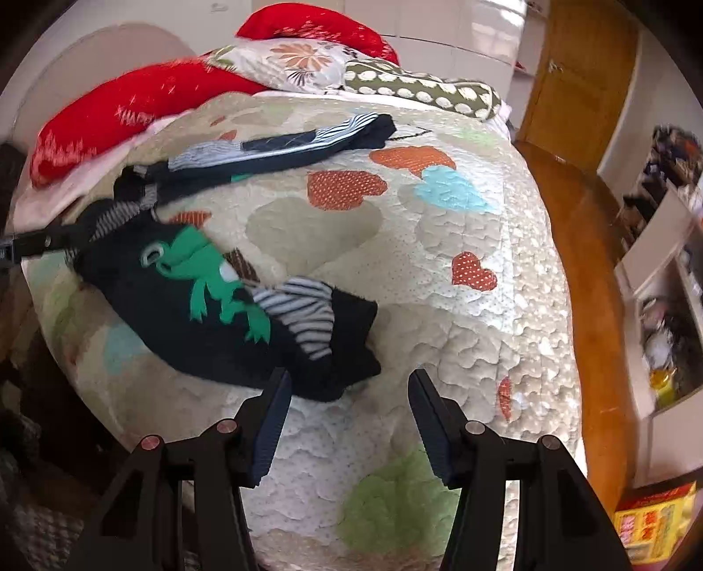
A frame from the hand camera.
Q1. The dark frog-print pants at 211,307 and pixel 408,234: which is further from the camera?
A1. Pixel 408,234

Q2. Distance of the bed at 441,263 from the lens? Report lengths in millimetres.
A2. Approximately 226 mm

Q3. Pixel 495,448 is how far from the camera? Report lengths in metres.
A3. Approximately 0.060 m

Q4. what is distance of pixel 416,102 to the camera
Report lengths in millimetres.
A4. Approximately 551 mm

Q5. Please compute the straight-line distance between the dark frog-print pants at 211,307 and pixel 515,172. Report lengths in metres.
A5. Approximately 0.473 m

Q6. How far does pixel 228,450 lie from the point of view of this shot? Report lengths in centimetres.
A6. Approximately 6.2 cm

